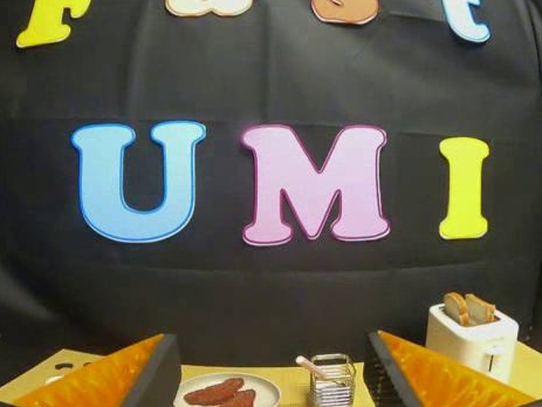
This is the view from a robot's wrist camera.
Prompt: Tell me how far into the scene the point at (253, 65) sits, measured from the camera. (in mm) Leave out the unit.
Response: 860

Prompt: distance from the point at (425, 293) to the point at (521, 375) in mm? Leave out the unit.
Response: 349

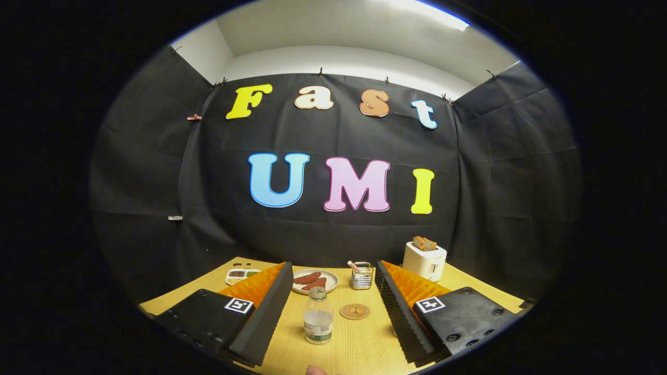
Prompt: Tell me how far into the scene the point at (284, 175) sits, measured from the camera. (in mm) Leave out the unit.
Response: 791

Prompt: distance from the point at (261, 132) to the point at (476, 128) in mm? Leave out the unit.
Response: 1421

